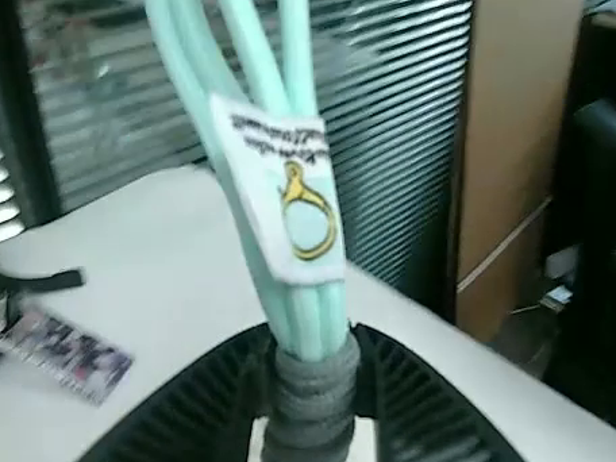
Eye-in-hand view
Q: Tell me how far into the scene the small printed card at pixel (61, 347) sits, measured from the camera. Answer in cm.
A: 50.0 centimetres
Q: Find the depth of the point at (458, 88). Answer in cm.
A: 109.3 centimetres
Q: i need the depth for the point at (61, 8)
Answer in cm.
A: 60.1 centimetres
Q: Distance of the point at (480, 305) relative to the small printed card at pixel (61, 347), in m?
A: 1.009 metres
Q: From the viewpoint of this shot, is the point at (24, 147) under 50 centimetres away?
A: No
